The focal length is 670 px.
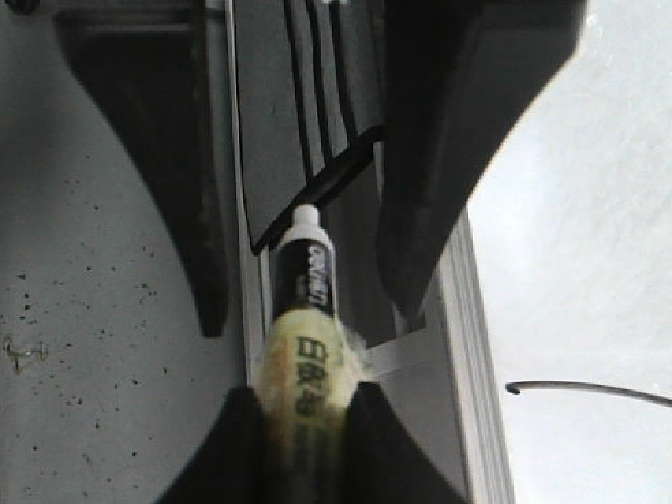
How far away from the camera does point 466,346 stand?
0.314 m

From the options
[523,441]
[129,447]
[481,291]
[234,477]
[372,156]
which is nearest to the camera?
[234,477]

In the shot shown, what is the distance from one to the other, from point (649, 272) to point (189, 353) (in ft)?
2.928

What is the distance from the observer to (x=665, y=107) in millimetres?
299

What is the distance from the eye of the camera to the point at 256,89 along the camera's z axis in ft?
2.295

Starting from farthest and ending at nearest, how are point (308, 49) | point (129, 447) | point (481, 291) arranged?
point (129, 447) > point (308, 49) > point (481, 291)

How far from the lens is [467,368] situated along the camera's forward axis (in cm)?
31.1

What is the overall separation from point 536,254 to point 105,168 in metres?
0.960

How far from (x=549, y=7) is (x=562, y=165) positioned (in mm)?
217

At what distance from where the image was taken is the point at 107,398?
101.2 cm

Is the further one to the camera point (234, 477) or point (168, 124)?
point (168, 124)

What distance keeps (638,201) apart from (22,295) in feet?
3.094

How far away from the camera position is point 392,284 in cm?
15.1

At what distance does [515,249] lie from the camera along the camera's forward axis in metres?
0.315

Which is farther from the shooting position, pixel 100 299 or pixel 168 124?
pixel 100 299

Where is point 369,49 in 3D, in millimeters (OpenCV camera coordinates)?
(23, -143, 476)

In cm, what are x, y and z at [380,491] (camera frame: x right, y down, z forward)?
(0.5, 2.9, 8.1)

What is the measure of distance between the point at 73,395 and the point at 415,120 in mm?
986

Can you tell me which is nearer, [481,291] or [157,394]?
[481,291]

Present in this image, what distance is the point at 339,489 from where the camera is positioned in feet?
0.331

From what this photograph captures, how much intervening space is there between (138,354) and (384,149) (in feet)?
3.215

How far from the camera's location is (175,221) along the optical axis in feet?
0.403

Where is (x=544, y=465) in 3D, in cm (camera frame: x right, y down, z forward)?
(8.8, 9.1, 29.1)
